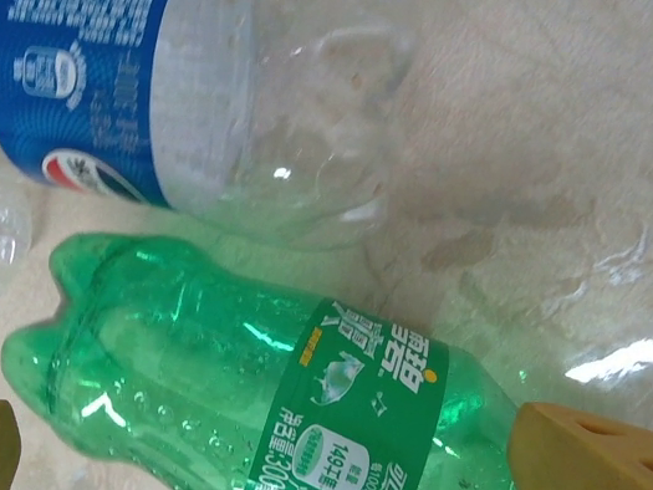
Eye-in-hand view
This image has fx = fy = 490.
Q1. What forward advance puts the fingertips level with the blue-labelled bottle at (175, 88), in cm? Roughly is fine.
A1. 3 cm

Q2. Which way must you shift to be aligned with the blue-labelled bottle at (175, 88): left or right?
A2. Left

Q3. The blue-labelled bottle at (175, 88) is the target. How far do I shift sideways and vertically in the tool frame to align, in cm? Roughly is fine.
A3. Left 2 cm and up 6 cm

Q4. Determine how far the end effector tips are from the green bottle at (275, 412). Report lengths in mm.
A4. 4 mm

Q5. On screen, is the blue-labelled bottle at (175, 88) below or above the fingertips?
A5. Above

